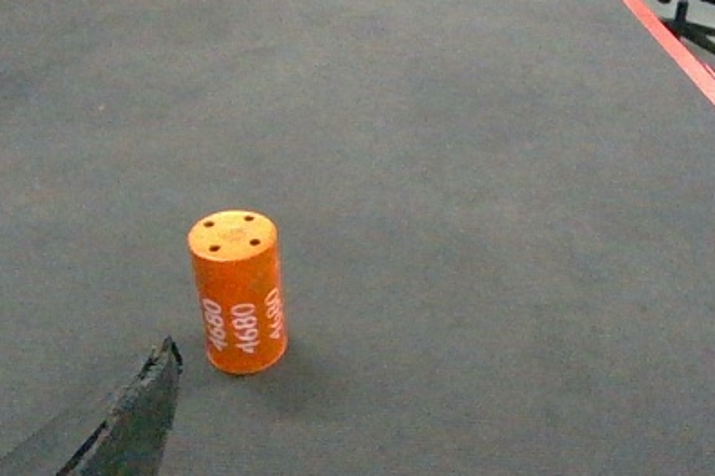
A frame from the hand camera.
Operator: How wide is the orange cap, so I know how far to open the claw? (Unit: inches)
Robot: 1.6 in
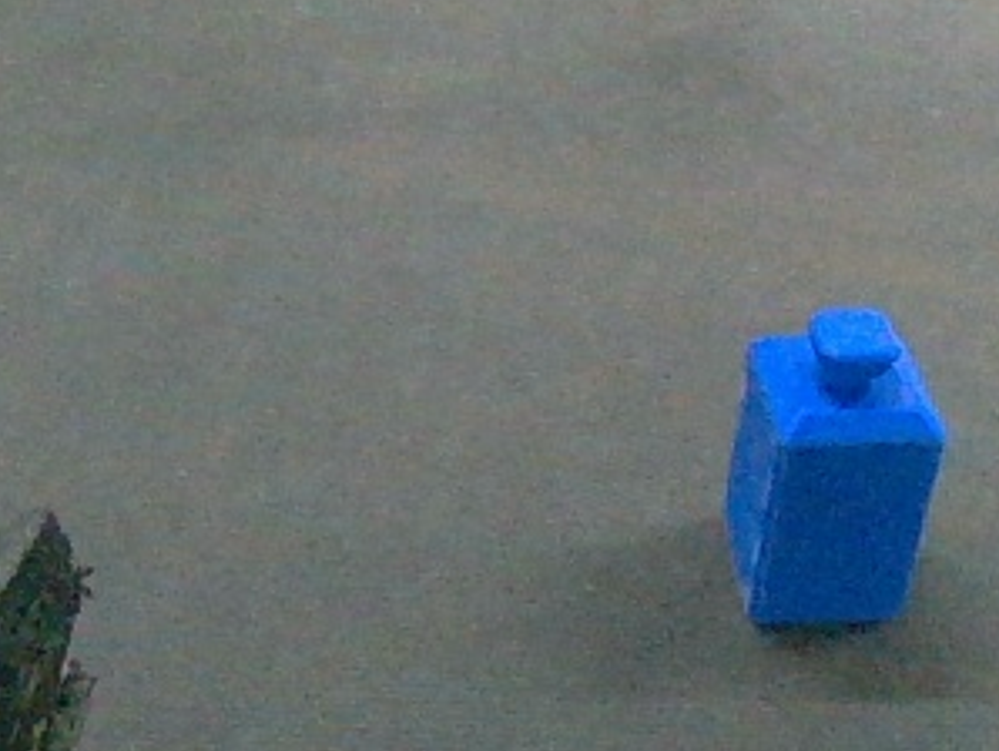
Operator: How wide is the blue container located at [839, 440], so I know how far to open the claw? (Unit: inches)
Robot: 2.4 in
